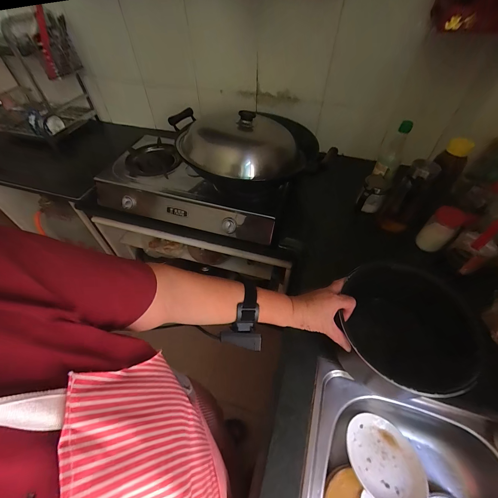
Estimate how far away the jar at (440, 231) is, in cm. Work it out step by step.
Opposite edges: (457, 208), (422, 250)
True size ≈ 14.7 cm
Apparent size = √((457 - 422)² + (250 - 208)²) = 55 px
Focal length ≈ 250 px
Depth = focal length · true size / apparent size = 250 · 14.7 / 55 = 66.8 cm
